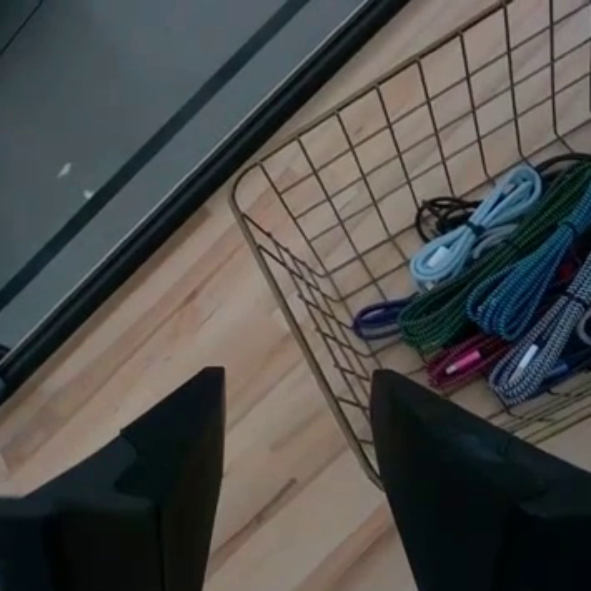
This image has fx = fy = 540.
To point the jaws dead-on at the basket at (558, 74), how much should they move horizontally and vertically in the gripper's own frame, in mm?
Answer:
Right: 226 millimetres, then up: 83 millimetres
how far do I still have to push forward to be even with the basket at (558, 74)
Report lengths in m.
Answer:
Approx. 0.36 metres
